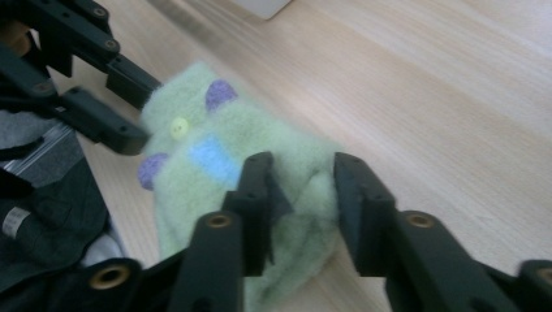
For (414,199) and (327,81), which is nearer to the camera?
(414,199)

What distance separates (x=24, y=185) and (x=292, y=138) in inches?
18.79

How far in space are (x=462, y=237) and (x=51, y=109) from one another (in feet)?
0.633

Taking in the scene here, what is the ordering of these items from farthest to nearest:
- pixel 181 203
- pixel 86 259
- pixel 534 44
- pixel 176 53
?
pixel 86 259
pixel 176 53
pixel 534 44
pixel 181 203

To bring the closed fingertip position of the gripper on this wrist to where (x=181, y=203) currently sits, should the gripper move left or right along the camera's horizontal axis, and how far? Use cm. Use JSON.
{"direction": "left", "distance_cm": 4.1}

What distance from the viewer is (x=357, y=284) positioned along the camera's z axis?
121 millimetres

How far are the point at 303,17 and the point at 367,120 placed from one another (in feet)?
0.312

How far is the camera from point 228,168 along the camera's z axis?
100mm

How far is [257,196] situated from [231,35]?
17.2 cm

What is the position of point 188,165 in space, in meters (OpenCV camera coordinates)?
(-0.031, 0.004, 0.101)

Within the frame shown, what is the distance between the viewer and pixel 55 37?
0.530 feet

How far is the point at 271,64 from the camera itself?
0.188 metres

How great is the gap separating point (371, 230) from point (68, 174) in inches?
15.12

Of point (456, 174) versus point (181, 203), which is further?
point (456, 174)

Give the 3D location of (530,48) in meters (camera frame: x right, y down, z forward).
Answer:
(0.130, -0.055, 0.143)

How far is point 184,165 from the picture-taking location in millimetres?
101

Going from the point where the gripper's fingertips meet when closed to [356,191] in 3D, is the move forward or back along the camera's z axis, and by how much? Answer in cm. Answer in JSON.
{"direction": "back", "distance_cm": 3.4}

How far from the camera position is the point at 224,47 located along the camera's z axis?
20.7 centimetres

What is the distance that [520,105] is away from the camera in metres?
0.133

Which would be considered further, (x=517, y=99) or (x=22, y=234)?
(x=22, y=234)

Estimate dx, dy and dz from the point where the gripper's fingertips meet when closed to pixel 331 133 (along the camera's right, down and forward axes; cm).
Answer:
(2.2, -1.9, 4.2)

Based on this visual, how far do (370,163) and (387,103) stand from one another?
36 millimetres

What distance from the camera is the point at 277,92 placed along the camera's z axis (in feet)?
0.577

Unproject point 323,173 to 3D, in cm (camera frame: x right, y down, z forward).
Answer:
(1.7, 0.6, 10.0)

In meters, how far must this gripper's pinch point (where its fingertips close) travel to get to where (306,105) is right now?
0.065

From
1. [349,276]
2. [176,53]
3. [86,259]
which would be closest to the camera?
[349,276]

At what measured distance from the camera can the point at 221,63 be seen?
0.201 metres
